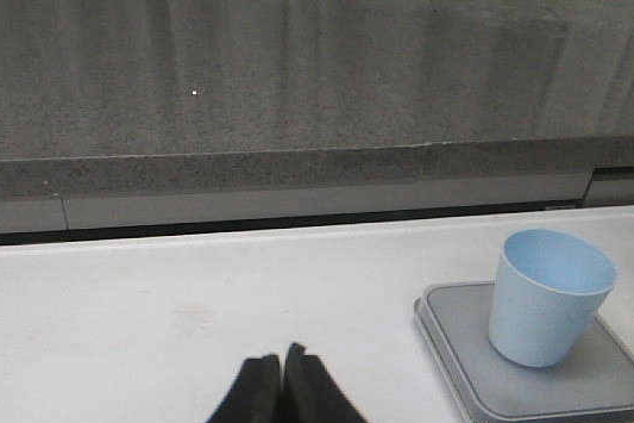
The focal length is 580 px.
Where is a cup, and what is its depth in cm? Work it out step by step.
Pixel: (556, 277)
Endpoints: (511, 358), (572, 236)
Size in the image = √((572 − 511)² + (358 − 236)²) = 136 px
Physical size ≈ 10.0 cm
Distance from the camera = focal length × physical size / size in the image = 580 × 10.0 / 136 = 42.6 cm
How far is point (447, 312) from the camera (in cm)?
48.4
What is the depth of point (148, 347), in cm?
49.0
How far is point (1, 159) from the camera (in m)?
0.540
